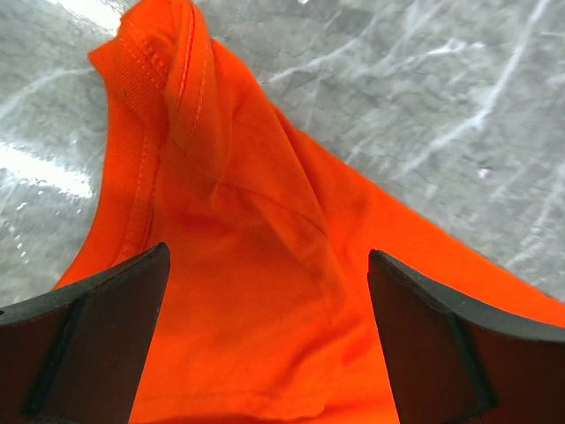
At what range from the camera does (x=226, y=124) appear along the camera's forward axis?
0.557 ft

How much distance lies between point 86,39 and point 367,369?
27.4cm

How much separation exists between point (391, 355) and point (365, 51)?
15.5 centimetres

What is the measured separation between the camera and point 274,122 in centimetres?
17.8

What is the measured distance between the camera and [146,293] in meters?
0.125

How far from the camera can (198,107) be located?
158mm

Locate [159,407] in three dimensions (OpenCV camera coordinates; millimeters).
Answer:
(-79, 125, 221)

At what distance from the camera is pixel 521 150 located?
256mm

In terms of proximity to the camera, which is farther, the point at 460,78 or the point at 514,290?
the point at 514,290

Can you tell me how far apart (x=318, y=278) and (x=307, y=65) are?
128mm

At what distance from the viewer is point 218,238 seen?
0.195 metres

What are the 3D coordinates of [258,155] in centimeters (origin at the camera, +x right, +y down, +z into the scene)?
(-1.2, -3.1, 18.2)

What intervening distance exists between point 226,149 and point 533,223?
0.273 m

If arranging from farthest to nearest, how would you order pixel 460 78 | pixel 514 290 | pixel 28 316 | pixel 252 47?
pixel 514 290 > pixel 460 78 > pixel 252 47 > pixel 28 316

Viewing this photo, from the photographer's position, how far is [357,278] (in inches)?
9.42

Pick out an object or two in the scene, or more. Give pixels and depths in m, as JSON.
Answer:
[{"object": "orange cloth", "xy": [247, 238], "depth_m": 0.200}]

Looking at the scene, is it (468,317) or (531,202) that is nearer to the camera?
(468,317)

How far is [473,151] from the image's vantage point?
0.240 m
